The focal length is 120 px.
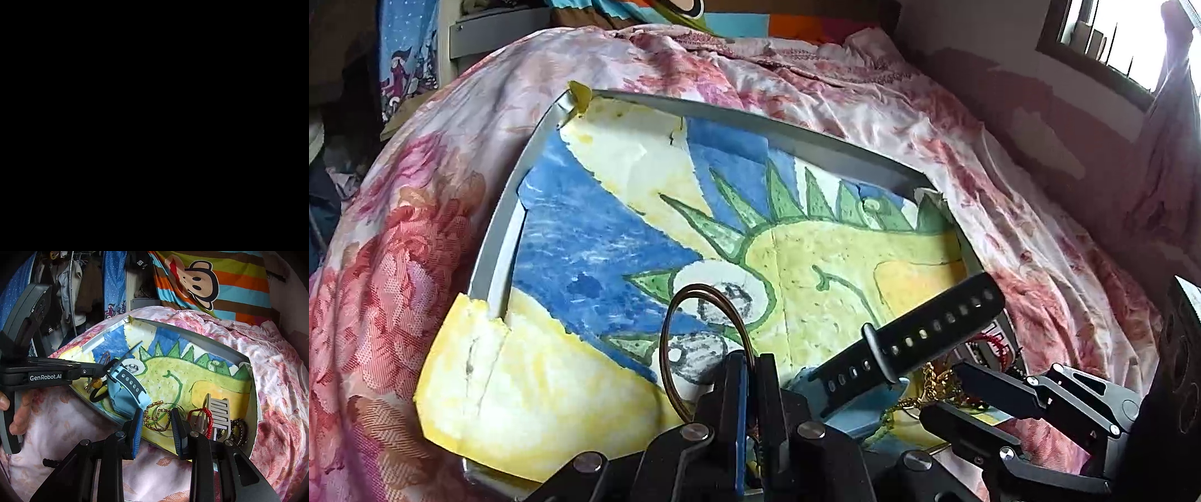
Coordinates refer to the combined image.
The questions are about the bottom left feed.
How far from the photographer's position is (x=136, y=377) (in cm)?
20.9

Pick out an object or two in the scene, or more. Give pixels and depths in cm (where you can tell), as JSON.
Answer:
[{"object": "dark strap", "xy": [129, 382], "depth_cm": 13.2}, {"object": "striped monkey-print cloth", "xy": [202, 280]}, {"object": "small grey slatted stand", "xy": [220, 415], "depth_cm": 11.1}, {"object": "black hair tie", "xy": [98, 394]}, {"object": "clear glass dish", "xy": [163, 416]}, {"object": "red cord bracelet", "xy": [202, 413]}]

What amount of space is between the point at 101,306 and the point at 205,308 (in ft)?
3.537

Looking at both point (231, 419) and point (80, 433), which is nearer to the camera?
point (80, 433)

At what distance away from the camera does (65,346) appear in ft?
1.060

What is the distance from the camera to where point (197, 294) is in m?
1.016

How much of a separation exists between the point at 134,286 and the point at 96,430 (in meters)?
1.518

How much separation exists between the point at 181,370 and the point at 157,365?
0.048 meters

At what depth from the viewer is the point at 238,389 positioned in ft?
0.614

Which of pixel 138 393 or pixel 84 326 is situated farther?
pixel 84 326

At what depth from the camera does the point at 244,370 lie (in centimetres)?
20.2

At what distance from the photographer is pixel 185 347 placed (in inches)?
10.32

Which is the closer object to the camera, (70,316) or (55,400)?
(55,400)

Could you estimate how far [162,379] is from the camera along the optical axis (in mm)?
208

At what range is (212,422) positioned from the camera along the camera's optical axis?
0.329 ft

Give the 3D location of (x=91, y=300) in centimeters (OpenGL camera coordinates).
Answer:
(-52.0, 65.6, -68.9)

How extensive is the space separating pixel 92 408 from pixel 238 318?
1579mm

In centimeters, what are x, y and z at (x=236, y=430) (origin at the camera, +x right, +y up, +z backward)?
(12.4, -7.4, -13.8)
